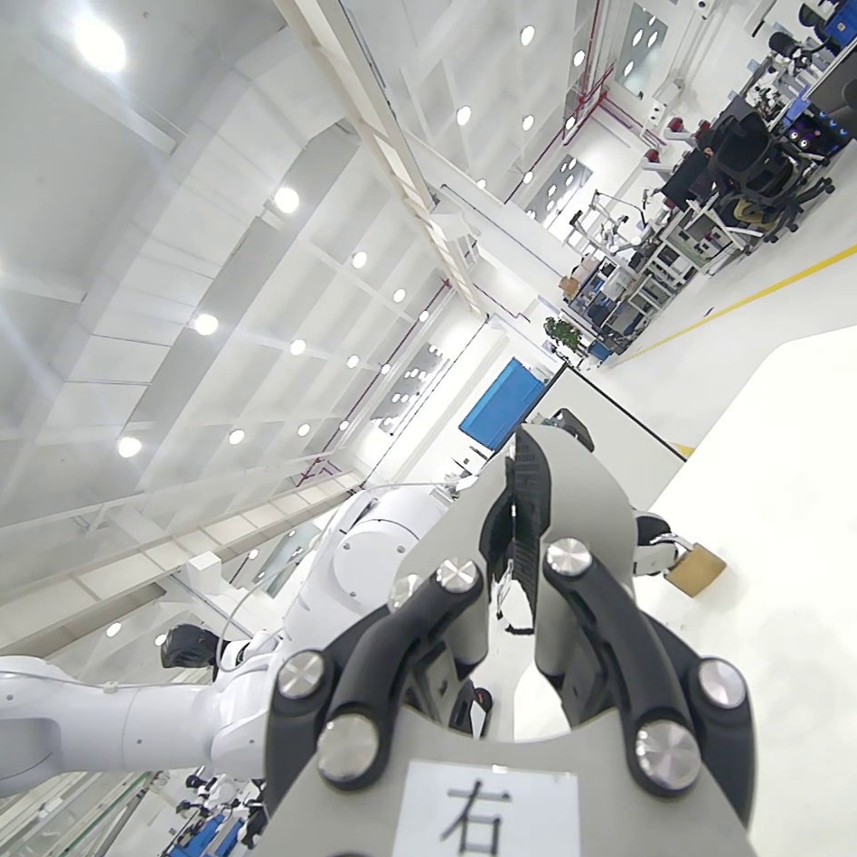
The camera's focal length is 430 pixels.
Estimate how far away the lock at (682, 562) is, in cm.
37.5
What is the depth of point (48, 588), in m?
3.857
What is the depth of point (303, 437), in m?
6.495
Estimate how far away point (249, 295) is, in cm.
434.0
